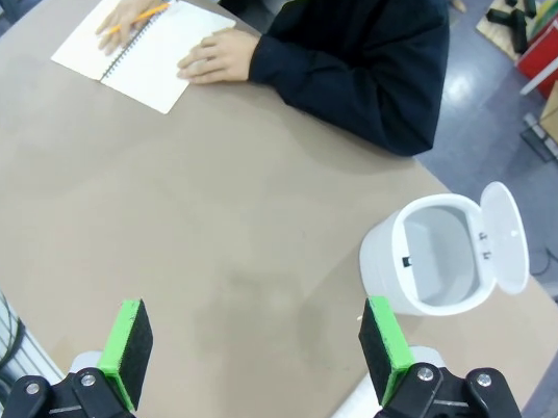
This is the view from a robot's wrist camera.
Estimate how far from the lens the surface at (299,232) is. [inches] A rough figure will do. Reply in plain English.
The surface at (299,232) is at a depth of 20 inches.
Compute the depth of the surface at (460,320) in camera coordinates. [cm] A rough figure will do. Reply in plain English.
The surface at (460,320) sits 50 centimetres from the camera.
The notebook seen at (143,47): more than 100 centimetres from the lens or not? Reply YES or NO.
NO
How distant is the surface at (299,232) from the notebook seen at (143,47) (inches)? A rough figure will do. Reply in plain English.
The straight-line distance between the notebook seen at (143,47) and the surface at (299,232) is 16 inches.
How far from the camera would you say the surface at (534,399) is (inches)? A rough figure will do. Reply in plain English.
Relative to the camera, the surface at (534,399) sits at a depth of 49 inches.
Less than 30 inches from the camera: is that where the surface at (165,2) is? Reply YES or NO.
YES
